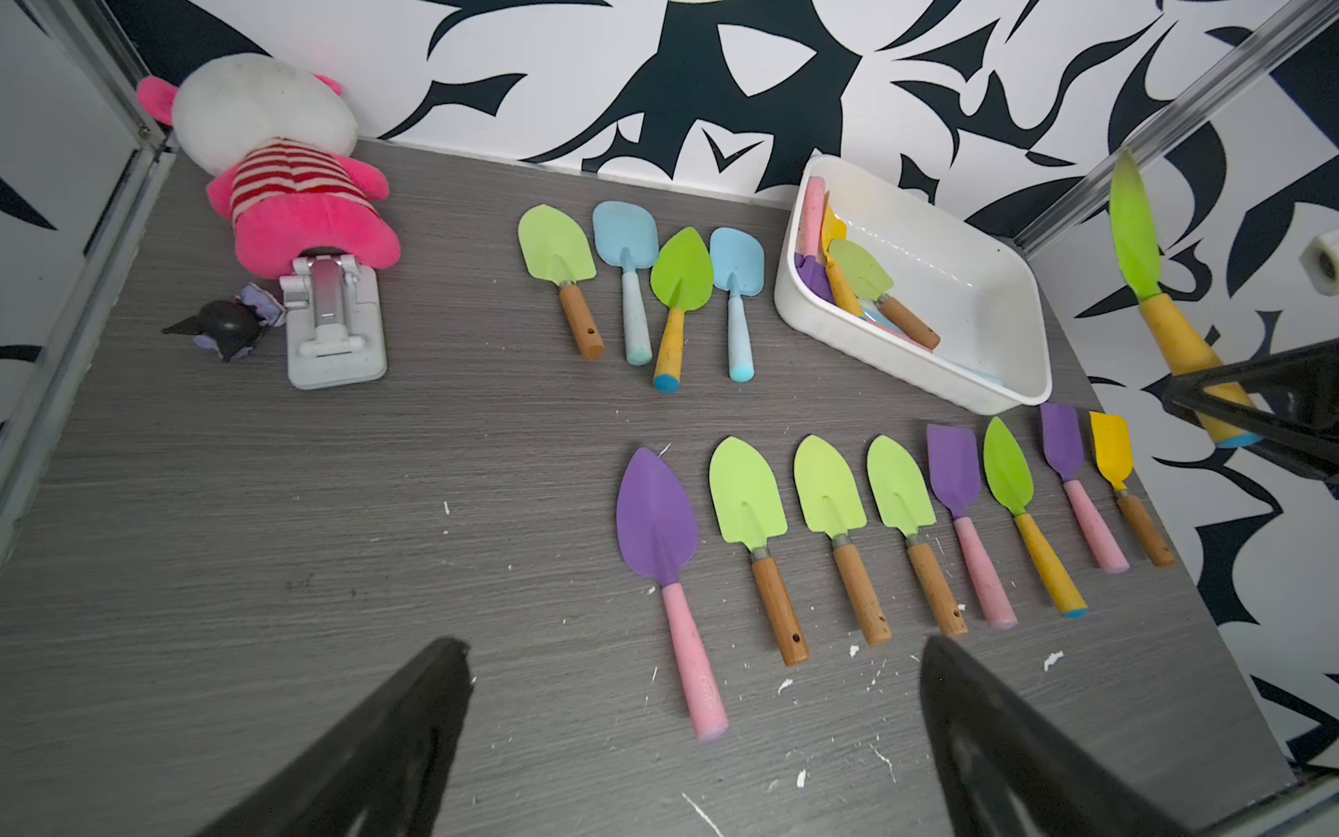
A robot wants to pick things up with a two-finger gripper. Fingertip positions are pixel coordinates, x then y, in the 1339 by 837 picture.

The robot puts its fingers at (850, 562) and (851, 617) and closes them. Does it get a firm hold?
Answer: No

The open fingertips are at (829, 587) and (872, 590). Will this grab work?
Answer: Yes

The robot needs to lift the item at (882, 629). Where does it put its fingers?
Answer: [[824, 602], [877, 585]]

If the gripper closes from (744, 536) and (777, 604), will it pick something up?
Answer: No

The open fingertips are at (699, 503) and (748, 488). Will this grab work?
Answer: No

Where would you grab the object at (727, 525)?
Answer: [[744, 602], [785, 575]]

